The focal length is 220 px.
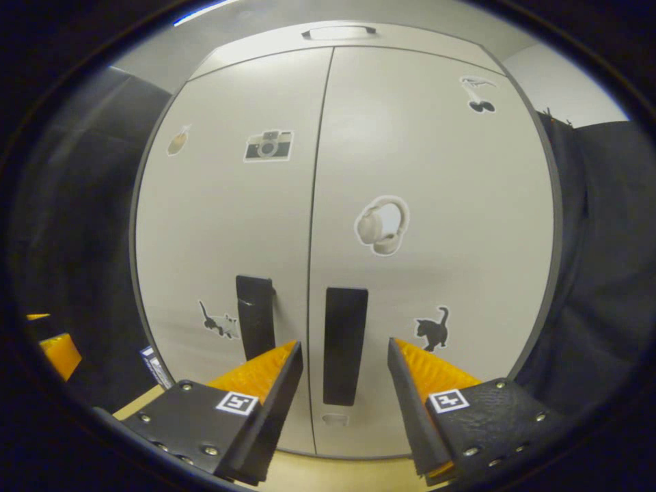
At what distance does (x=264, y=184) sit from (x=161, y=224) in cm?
14.4

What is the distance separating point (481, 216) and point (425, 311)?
107 mm

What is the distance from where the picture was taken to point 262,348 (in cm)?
17.0

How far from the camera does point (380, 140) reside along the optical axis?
16.6cm

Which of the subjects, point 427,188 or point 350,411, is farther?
point 350,411

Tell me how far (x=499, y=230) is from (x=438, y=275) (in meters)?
0.077

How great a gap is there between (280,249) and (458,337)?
7.48 inches

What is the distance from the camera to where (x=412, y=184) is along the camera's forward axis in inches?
6.48

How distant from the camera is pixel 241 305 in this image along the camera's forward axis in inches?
6.47

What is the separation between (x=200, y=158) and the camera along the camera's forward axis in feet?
0.624

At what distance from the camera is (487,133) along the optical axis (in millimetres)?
148

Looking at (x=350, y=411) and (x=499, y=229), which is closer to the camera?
(x=499, y=229)

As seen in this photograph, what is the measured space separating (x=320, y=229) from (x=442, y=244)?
10.2 centimetres

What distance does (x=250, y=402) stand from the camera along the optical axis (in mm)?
64

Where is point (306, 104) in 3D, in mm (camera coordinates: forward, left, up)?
(173, 24, 158)

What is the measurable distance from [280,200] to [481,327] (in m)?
0.232

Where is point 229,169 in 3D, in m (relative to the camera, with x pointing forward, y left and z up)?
(0.186, 0.096, 0.084)

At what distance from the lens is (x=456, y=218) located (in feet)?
0.525

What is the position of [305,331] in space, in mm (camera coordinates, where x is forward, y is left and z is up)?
(189, 22, -89)

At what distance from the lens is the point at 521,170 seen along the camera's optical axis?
0.144 metres
